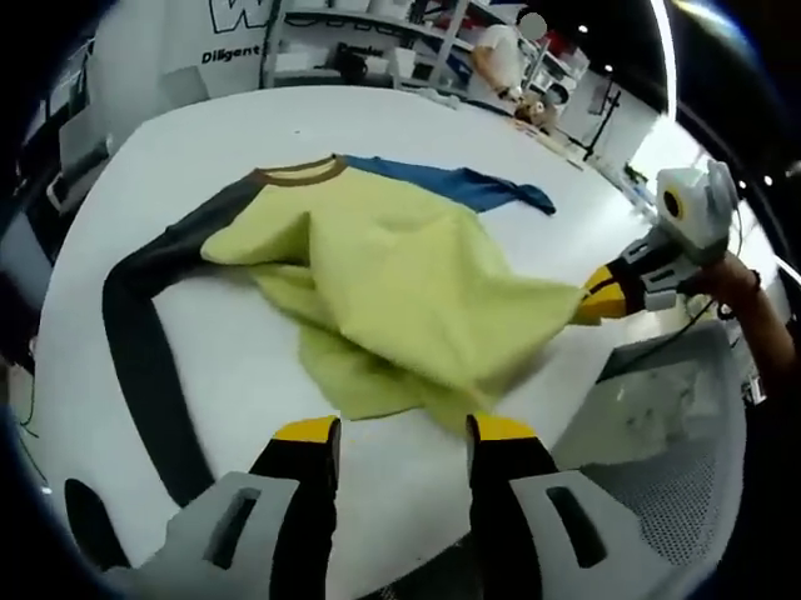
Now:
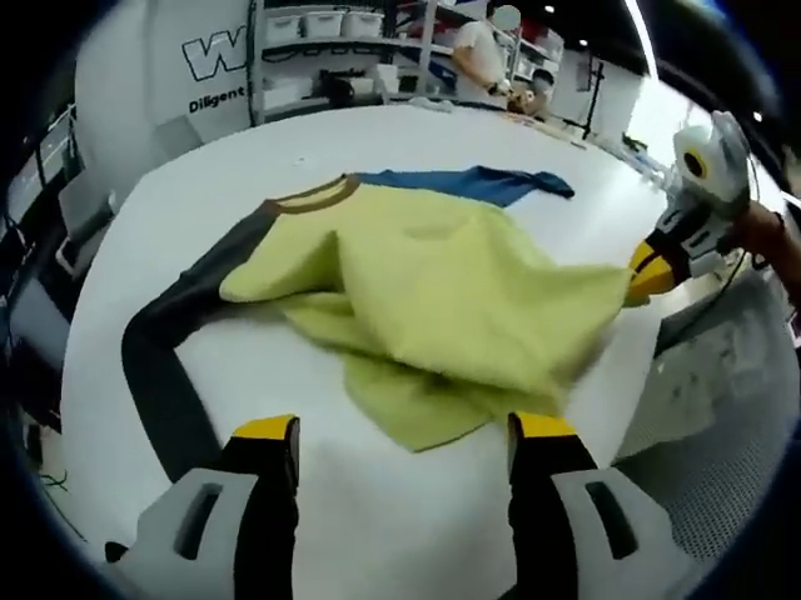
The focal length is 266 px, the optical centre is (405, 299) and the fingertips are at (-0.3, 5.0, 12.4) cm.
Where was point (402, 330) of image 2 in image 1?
[350, 311]
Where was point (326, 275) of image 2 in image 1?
[298, 250]
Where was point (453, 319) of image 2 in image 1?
[403, 309]
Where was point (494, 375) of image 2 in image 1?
[428, 368]
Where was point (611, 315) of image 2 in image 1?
[554, 330]
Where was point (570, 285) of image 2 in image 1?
[523, 295]
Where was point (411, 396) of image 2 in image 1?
[355, 372]
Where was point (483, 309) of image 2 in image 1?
[433, 306]
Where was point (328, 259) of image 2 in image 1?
[303, 235]
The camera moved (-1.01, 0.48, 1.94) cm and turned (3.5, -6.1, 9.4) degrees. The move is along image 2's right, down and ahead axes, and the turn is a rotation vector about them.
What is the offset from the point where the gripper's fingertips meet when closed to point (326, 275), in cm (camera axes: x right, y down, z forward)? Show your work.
In image 1: (298, 250)
Lens distortion: small
Without the rotation = (298, 250) rotated by (-3.5, 6.1, -9.4) degrees = (325, 283)
Disparity in y = 283 - 275 = 8 px, too small to triangulate
Estimated depth ≈ 19.2 cm
Right of the camera ≈ -6.0 cm
Down from the camera ≈ -1.8 cm
Offset = (right, down, depth) - fingertips = (-6.0, -1.8, 19.2) - (-0.3, 5.0, 12.4) = (-5.7, -6.8, 6.8) cm
If I closed now, would that point be between the fingertips? no
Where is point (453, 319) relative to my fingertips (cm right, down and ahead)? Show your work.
In image 1: (403, 309)
Lens distortion: small
Without the rotation = (403, 309) rotated by (-3.5, 6.1, -9.4) degrees = (434, 323)
Disparity in x = 434 - 453 = -19 px
Pixels from centre = 434 - 405 = 29 px
Depth = (focal length · move right - pixels from centre · move ahead) / disparity = (266 · (-1.01) - 29 · 1.94) / (-19) = (-268.66 - 56.26) / (-19) = -324.92 / (-19) = 17.1 cm
Right of the camera = (x - centre x) · depth / focal length = (453 - 405) · 17.1 / 266 = 3.1 cm
Down from the camera = (y - centre y) · depth / focal length = (319 - 299) · 17.1 / 266 = 1.3 cm
Offset = (right, down, depth) - fingertips = (3.1, 1.3, 17.1) - (-0.3, 5.0, 12.4) = (3.4, -3.7, 4.7) cm
If I closed now, would that point be between the fingertips? no
